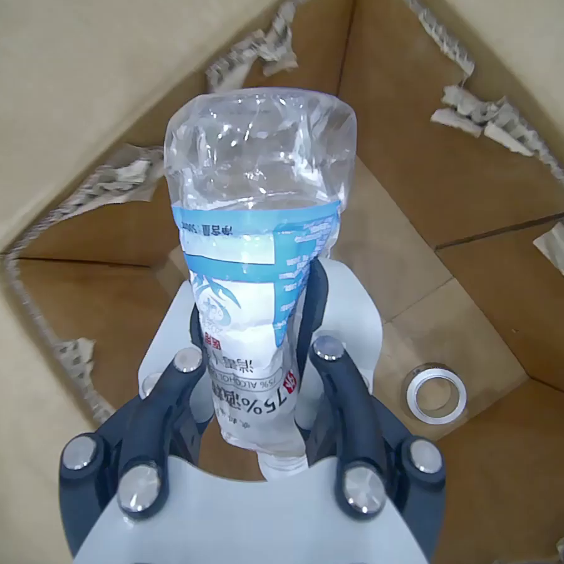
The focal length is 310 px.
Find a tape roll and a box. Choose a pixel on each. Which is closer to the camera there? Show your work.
Tape roll: at (436, 371), depth ~ 26.4 cm
Box: at (15, 113), depth ~ 13.5 cm
Comparison: 13.5 < 26.4
Closer: box
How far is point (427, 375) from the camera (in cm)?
26.5
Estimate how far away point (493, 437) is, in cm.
22.7
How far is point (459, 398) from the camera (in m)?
0.263
